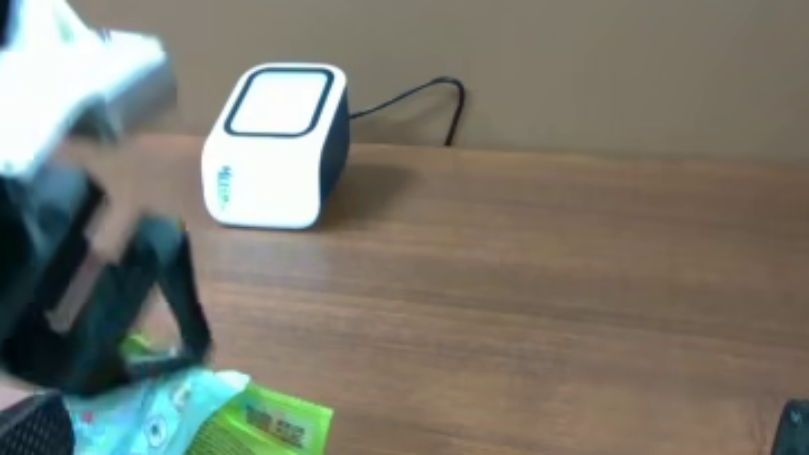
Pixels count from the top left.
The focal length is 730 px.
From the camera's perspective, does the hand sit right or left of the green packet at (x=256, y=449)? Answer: right
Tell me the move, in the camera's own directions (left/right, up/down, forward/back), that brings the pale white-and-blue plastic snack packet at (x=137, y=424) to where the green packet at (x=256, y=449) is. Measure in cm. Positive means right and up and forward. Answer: 4.2, -1.7, 2.0
